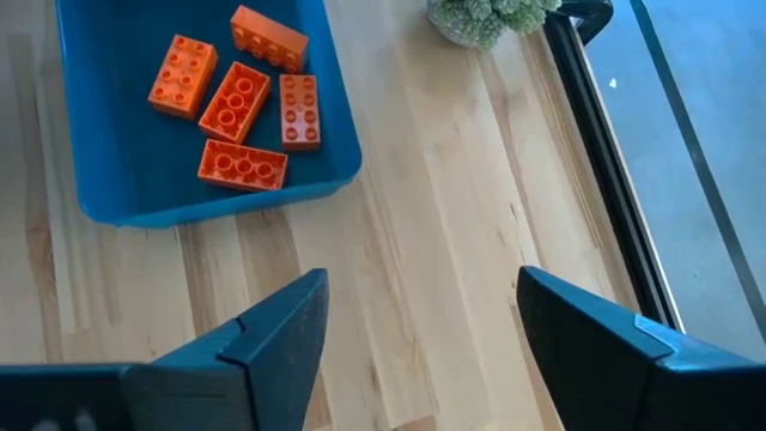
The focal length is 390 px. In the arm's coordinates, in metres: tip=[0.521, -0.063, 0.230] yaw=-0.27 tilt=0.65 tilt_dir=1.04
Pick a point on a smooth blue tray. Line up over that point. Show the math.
Smooth blue tray: at (97, 156)
Spot straight below the gripper: (349, 308)
Error right in the picture ≈ -0.187 m
Error up in the picture ≈ 0.100 m
Picture right, in the arm's axes = (cos(yaw), sin(yaw)) = (cos(-0.27), sin(-0.27)) = (0.964, -0.267)
Picture up, in the arm's axes = (-sin(yaw), cos(yaw)) = (0.267, 0.964)
Move = error right · picture right + error up · picture up = -0.187 · (0.964, -0.267) + 0.100 · (0.267, 0.964) = (-0.154, 0.146) m
Goal = tip + move = (0.521, -0.063) + (-0.154, 0.146) = (0.367, 0.083) m
Length of the move = √((-0.154)² + 0.146²) = 0.212 m
Lined up before moving (within 0.02 m)? 0.212 ≥ 0.02, so no
